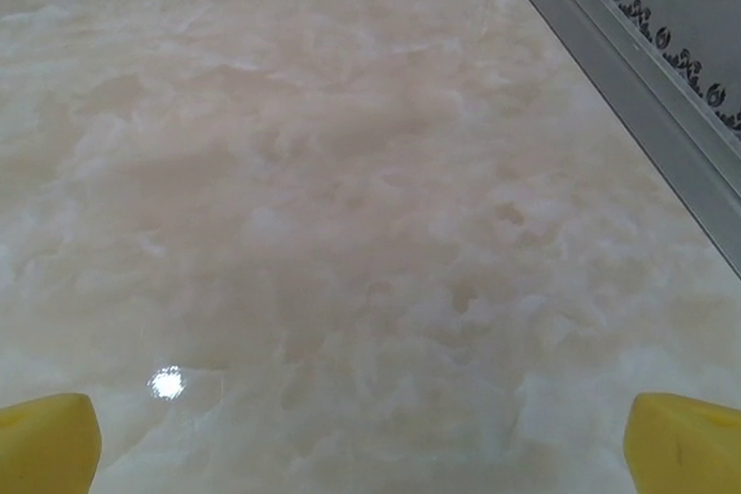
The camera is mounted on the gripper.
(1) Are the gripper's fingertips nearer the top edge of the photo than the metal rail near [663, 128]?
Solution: no
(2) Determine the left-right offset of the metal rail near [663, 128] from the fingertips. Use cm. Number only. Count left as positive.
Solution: -16.1
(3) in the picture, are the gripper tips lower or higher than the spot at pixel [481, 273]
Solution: lower
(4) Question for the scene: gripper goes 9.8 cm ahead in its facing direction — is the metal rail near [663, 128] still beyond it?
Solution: yes
